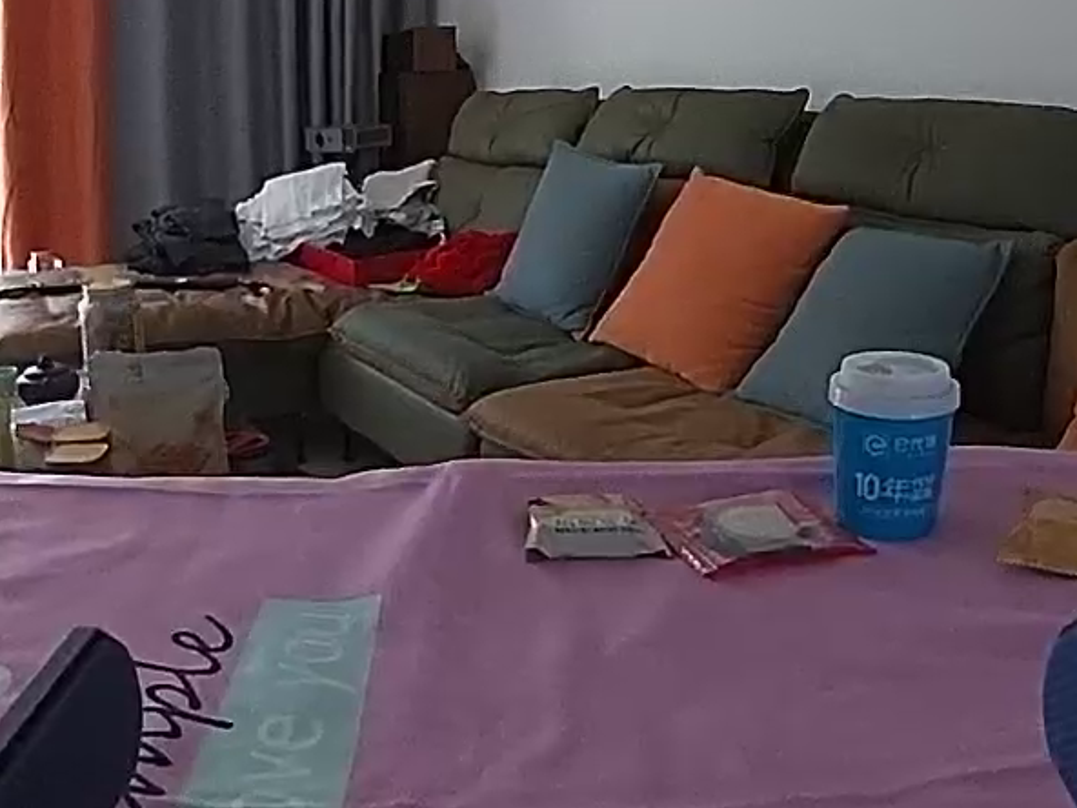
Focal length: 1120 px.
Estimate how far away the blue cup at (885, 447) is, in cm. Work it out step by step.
Real size: about 5.2 cm
Endpoints: (834, 447), (948, 447)
Size in the image = 948 - 834 = 114 px
Distance = focal length * real size / size in the image = 1120 * 5.2 / 114 = 51.1 cm
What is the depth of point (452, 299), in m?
2.632
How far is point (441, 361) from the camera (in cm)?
215.8
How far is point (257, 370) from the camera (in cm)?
255.8
